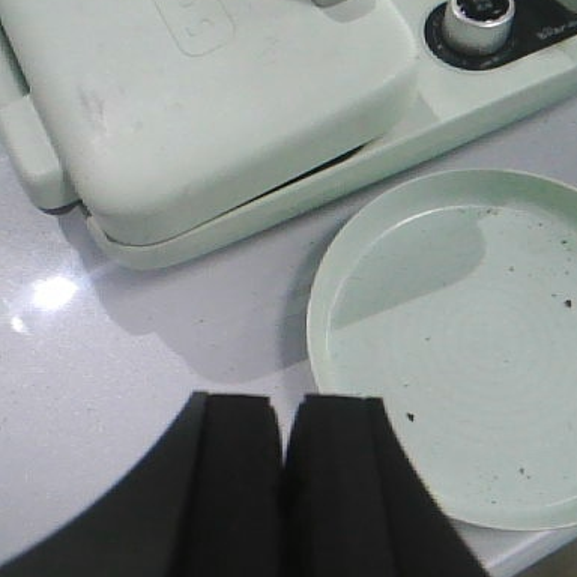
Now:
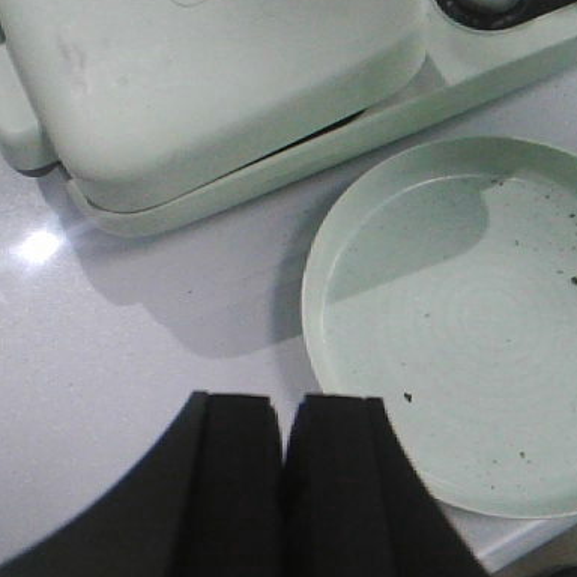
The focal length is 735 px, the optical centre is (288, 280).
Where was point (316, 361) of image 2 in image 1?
[321, 384]
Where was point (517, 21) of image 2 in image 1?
[504, 61]
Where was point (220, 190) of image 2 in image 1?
[228, 223]
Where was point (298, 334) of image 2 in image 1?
[304, 358]
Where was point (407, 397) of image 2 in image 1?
[410, 417]
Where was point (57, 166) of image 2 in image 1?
[78, 204]
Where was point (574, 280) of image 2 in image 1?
[568, 302]
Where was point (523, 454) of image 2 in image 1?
[523, 470]
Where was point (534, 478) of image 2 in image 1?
[533, 493]
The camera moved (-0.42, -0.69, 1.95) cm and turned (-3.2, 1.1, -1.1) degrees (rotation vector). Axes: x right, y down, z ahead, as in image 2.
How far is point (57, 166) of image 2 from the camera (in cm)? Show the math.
Match in image 1: (78, 204)
Lens distortion: small
Without the rotation = (78, 204) rotated by (3.2, -1.1, 1.1) degrees = (63, 157)
Disparity in y = 157 − 166 = -9 px, too small to triangulate
Depth by eye ≈ 32.3 cm
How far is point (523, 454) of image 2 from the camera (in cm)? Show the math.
Match in image 1: (523, 470)
Lens distortion: small
Without the rotation = (523, 470) rotated by (3.2, -1.1, 1.1) degrees = (501, 430)
Disparity in y = 430 − 454 = -24 px
Pixels from centre = 430 − 280 = 150 px
Depth = (focal length × move down − pixels from centre × move ahead) ÷ disparity = (735 × (-0.69) − 150 × 1.95) ÷ (-24) = (-507.15 − 292.5) ÷ (-24) = -799.65 ÷ (-24) = 33.3 cm
